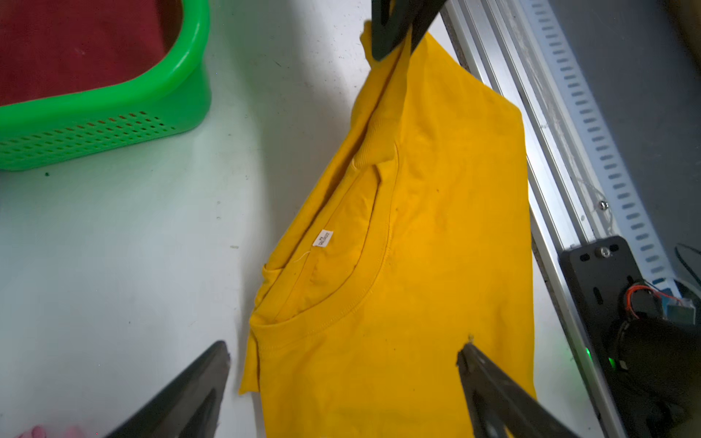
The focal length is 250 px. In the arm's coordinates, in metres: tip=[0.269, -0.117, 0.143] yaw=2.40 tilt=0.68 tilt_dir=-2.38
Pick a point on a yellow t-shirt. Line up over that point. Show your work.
Yellow t-shirt: pixel (373, 306)
Where the gripper would land: (340, 309)
Error right in the picture ≈ 0.029 m
Error up in the picture ≈ 0.001 m
Picture right, in the arm's axes = (cos(yaw), sin(yaw)) = (cos(2.40), sin(2.40)) = (-0.737, 0.675)
Picture up, in the arm's axes = (-sin(yaw), cos(yaw)) = (-0.675, -0.737)
Move = error right × picture right + error up × picture up = 0.029 × (-0.737, 0.675) + 0.001 × (-0.675, -0.737) = (-0.022, 0.019) m
New position = tip + move = (0.269, -0.117) + (-0.022, 0.019) = (0.247, -0.098) m
Distance to move = √((-0.022)² + 0.019²) = 0.029 m
Lined up to begin with (within 0.02 m)? 0.029 ≥ 0.02, so no
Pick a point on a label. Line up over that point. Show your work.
Label: pixel (325, 236)
Where the gripper would land: (340, 309)
Error right in the picture ≈ -0.013 m
Error up in the picture ≈ 0.054 m
Picture right, in the arm's axes = (cos(yaw), sin(yaw)) = (cos(2.40), sin(2.40)) = (-0.737, 0.675)
Picture up, in the arm's axes = (-sin(yaw), cos(yaw)) = (-0.675, -0.737)
Move = error right × picture right + error up × picture up = -0.013 × (-0.737, 0.675) + 0.054 × (-0.675, -0.737) = (-0.027, -0.049) m
New position = tip + move = (0.269, -0.117) + (-0.027, -0.049) = (0.242, -0.166) m
Distance to move = √((-0.027)² + (-0.049)²) = 0.056 m
Lined up to begin with (within 0.02 m)? 0.056 ≥ 0.02, so no
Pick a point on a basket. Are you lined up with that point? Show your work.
Basket: pixel (130, 101)
Where the gripper would land: (340, 309)
Error right in the picture ≈ -0.128 m
Error up in the picture ≈ 0.124 m
Picture right, in the arm's axes = (cos(yaw), sin(yaw)) = (cos(2.40), sin(2.40)) = (-0.737, 0.675)
Picture up, in the arm's axes = (-sin(yaw), cos(yaw)) = (-0.675, -0.737)
Move = error right × picture right + error up × picture up = -0.128 × (-0.737, 0.675) + 0.124 × (-0.675, -0.737) = (0.011, -0.178) m
New position = tip + move = (0.269, -0.117) + (0.011, -0.178) = (0.280, -0.295) m
Distance to move = √(0.011² + (-0.178)²) = 0.178 m
Lined up (within 0.02 m)? 0.178 ≥ 0.02, so no
